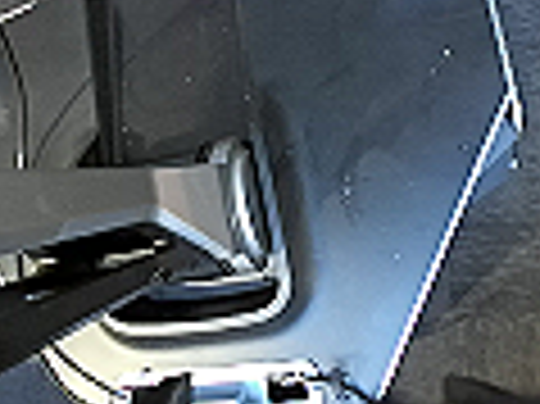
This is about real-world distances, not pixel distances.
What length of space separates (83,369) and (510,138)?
0.504 metres

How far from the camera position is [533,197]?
610 millimetres

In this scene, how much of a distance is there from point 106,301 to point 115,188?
61 millimetres

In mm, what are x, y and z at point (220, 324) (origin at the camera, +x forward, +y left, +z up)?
(387, 49, -120)

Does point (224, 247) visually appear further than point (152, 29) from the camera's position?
No

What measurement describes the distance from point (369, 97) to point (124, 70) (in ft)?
1.004

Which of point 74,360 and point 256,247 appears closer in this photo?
point 256,247

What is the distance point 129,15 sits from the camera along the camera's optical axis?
502mm

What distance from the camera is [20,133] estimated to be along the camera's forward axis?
1.605 ft

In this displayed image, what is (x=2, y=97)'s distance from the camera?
0.498 meters

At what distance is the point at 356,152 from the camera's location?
15.05 inches

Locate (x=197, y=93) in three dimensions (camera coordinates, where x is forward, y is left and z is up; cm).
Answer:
(45.9, 8.5, 12.7)

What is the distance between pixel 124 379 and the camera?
0.436 metres

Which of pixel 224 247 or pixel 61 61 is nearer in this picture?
pixel 224 247

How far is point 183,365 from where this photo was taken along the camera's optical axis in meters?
0.419

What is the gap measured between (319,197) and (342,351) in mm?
149

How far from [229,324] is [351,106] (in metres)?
0.242

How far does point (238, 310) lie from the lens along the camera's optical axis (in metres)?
0.388

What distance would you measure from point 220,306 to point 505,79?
341mm

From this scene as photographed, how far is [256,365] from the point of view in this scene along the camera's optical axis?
1.309 feet

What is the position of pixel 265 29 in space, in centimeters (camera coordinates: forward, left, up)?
(41.2, 0.5, 17.9)
